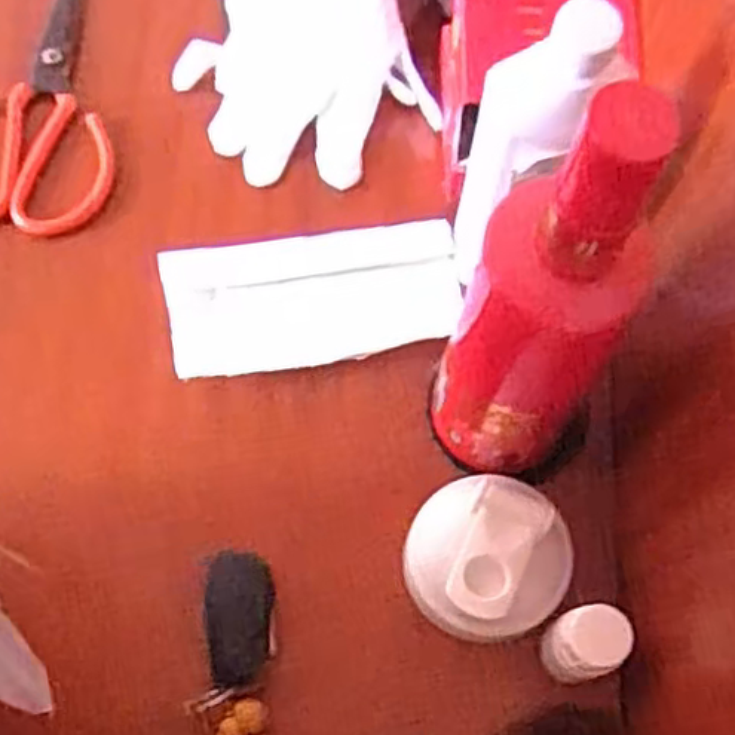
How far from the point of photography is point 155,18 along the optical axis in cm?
65.3

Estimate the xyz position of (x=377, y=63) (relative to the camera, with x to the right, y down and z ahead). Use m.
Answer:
(0.008, -0.178, 0.600)

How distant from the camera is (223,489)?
19.77 inches

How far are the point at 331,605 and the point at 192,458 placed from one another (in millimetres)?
113

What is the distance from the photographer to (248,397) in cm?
51.5

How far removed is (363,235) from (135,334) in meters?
0.147

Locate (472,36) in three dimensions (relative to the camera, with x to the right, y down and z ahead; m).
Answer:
(0.063, -0.187, 0.577)

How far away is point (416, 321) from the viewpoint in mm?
544

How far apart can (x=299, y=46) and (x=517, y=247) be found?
11.00 inches

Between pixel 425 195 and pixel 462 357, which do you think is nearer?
pixel 462 357

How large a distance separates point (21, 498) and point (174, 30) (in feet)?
1.079

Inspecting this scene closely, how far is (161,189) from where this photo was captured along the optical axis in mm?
588

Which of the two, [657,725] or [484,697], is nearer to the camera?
[657,725]

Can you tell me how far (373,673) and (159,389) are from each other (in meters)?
0.197

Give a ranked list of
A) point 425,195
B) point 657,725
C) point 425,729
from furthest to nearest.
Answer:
point 425,195
point 425,729
point 657,725

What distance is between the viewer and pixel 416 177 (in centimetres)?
59.5

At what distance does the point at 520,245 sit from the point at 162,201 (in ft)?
0.905

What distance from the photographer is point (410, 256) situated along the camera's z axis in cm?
56.7

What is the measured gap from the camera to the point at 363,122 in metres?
0.597

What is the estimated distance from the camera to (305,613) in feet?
1.604

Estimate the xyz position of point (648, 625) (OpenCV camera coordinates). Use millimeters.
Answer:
(145, 133, 442)

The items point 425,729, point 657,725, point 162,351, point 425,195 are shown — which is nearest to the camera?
point 657,725
